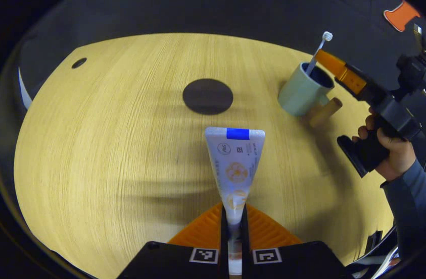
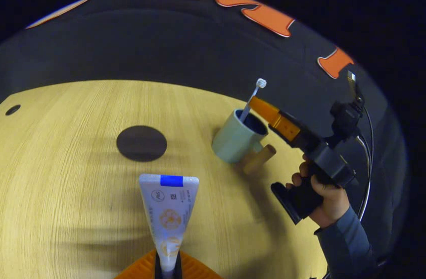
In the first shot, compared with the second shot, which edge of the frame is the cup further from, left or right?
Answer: left
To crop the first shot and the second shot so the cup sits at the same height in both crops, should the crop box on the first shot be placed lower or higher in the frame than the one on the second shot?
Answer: higher
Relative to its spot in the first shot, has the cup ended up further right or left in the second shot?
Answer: left
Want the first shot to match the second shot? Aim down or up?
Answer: up
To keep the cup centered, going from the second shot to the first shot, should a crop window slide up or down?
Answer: up
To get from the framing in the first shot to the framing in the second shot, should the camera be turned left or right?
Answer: right
